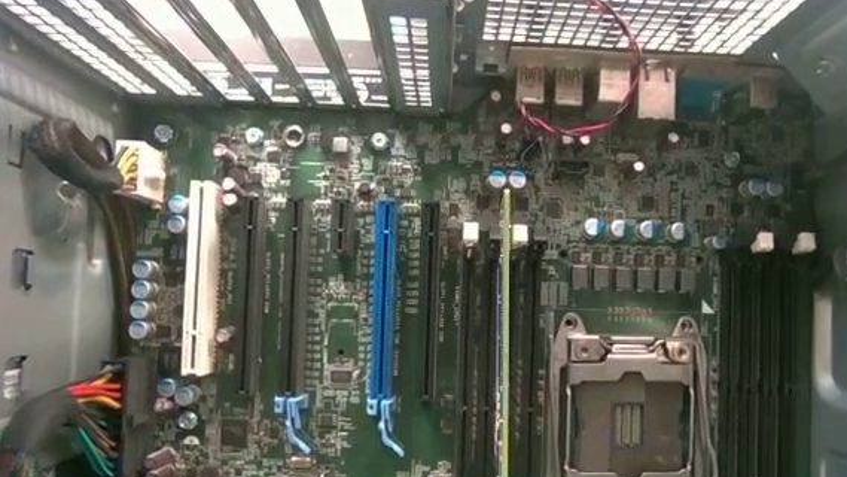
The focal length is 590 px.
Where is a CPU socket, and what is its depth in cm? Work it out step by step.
Location: (625, 422)
Edges: (547, 423), (694, 424)
Apparent size = √((694 − 547)² + (424 − 423)²) = 147 px
True size ≈ 7.1 cm
Distance = focal length × true size ÷ apparent size = 590 × 7.1 ÷ 147 = 28.5 cm
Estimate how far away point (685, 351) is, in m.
0.28
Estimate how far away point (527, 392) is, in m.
0.28
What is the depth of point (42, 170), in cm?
21.8
